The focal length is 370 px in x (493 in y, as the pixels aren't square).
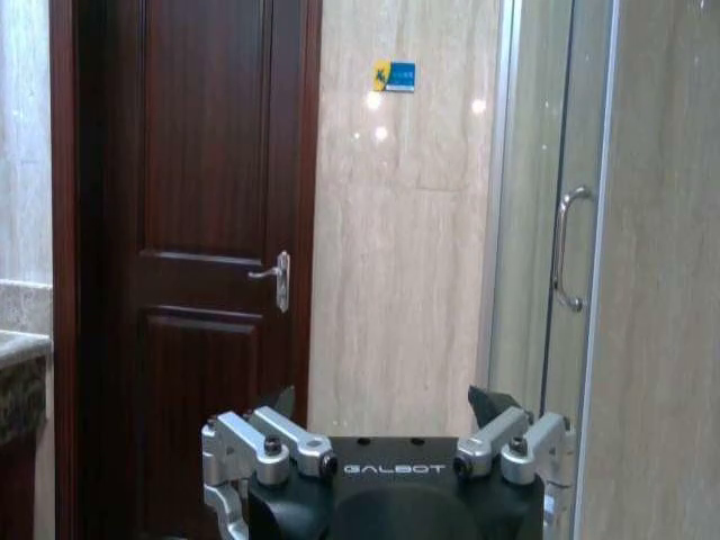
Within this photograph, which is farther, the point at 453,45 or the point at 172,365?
the point at 172,365

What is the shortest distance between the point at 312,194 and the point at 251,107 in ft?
1.080

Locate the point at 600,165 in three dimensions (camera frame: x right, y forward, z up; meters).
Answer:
(0.387, 0.606, 0.132)

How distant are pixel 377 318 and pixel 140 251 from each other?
81.8 centimetres

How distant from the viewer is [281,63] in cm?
115.7

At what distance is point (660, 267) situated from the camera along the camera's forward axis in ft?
3.394

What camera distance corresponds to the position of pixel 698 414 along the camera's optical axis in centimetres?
103.9

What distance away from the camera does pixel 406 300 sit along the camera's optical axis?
107.9 cm

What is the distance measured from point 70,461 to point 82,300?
1.293ft

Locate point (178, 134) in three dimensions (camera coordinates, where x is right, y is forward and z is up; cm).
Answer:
(-61.5, 119.9, 34.0)

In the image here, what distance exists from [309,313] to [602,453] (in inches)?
35.57

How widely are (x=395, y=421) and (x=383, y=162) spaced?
1.885 ft

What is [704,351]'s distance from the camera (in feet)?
3.389

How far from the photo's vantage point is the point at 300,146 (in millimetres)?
1062

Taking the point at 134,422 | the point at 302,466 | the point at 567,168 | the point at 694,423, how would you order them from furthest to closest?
1. the point at 134,422
2. the point at 694,423
3. the point at 567,168
4. the point at 302,466

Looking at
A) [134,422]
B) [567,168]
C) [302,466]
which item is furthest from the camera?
[134,422]

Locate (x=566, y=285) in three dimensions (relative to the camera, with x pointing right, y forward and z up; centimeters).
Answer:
(34.7, 63.4, -1.6)

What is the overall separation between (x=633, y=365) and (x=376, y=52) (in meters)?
0.999

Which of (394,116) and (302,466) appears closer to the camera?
(302,466)

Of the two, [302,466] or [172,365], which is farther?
[172,365]

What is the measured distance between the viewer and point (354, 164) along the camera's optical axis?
1072 millimetres

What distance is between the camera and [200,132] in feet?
3.916

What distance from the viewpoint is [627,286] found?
104.1 cm
